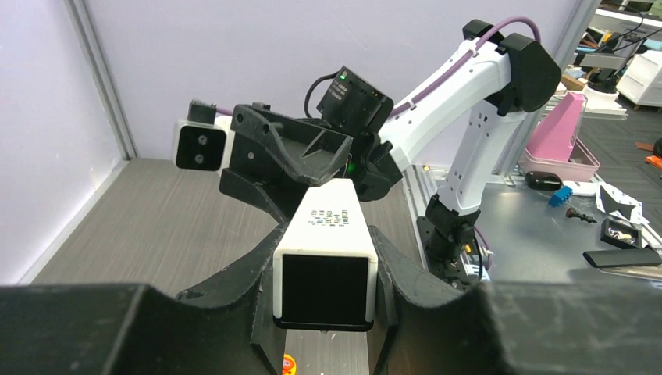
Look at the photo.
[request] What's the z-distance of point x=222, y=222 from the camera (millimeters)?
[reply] 727 mm.
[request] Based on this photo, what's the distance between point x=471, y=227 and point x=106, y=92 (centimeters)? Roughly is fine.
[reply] Somewhere around 85 cm.
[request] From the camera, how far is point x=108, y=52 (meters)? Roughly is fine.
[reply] The camera is 0.75 m from point x=108, y=52.
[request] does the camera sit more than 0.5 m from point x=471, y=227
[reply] yes
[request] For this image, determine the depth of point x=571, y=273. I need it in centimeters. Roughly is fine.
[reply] It's 68 cm away.
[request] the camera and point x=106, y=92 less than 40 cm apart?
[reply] no
